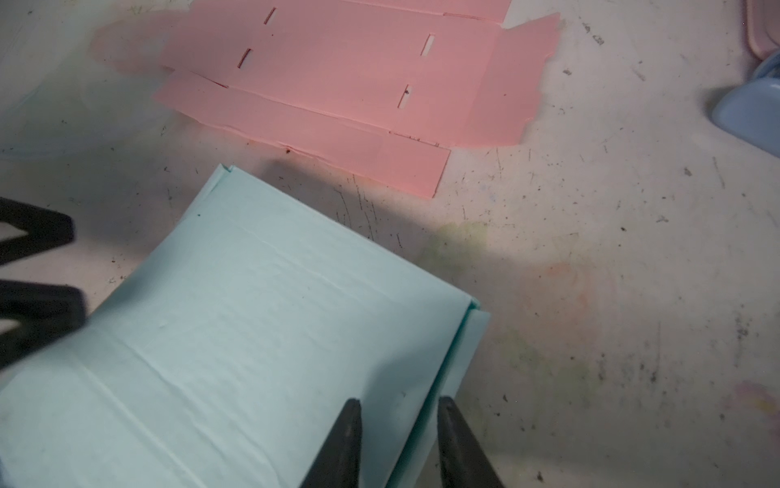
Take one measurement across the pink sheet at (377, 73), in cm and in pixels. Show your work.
Physical span: about 27.6 cm
Edges: (195, 73), (540, 73)
Apparent span = 540 - 195 = 345 px
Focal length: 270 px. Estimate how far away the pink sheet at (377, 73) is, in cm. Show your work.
Distance = focal length * physical span / apparent span = 270 * 27.6 / 345 = 21.6 cm
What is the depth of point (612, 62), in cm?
18.0
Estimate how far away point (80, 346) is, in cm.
11.3
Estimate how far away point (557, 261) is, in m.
0.154
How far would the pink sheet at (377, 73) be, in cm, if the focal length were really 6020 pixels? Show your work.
Distance = focal length * physical span / apparent span = 6020 * 27.6 / 345 = 481.6 cm
